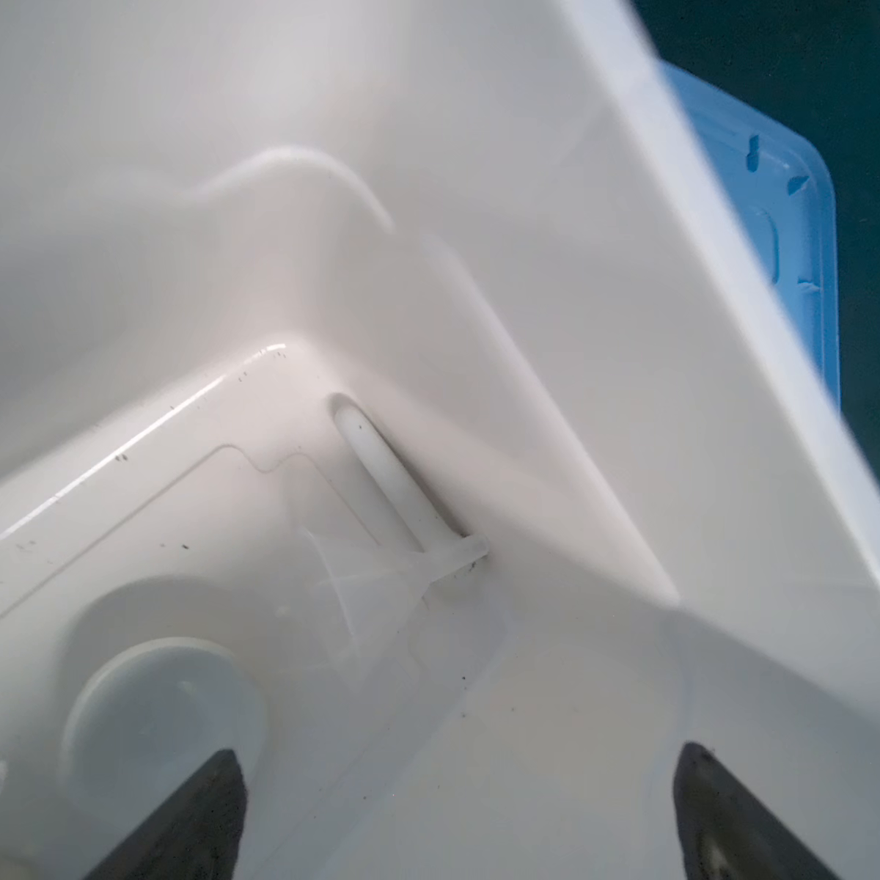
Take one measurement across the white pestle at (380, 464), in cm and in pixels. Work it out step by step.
True size: about 7.7 cm
Edge pixels: (336, 408), (443, 545)
Size in pixels = sqrt((443 - 336)^2 + (545 - 408)^2) = 174 px
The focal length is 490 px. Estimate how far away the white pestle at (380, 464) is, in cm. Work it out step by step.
Distance = focal length * true size / size in pixels = 490 * 7.7 / 174 = 21.7 cm
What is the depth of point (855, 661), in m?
0.117
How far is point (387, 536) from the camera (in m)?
0.233
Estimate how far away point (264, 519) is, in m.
0.212
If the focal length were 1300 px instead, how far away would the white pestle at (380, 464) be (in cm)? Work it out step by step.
Distance = focal length * true size / size in pixels = 1300 * 7.7 / 174 = 57.5 cm
